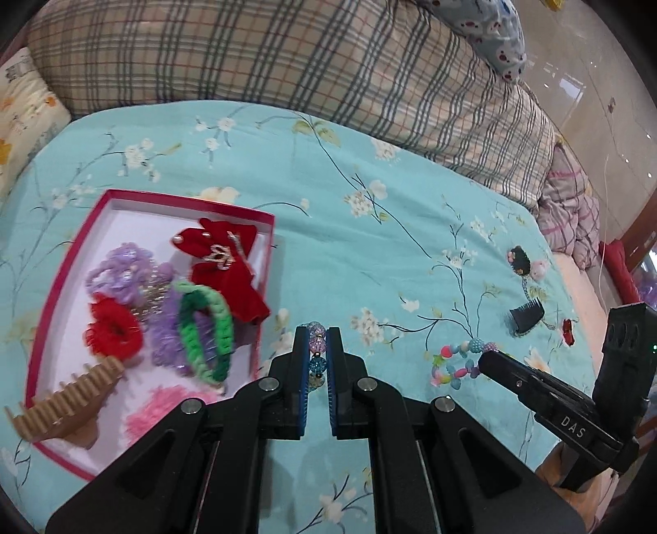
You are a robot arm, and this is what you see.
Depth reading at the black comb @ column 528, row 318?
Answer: ~317 mm
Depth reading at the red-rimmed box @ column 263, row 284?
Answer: ~219 mm
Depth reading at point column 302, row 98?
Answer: ~347 mm
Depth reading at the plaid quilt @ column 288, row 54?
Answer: ~277 mm
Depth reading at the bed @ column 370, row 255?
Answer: ~321 mm
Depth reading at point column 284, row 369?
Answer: ~90 mm
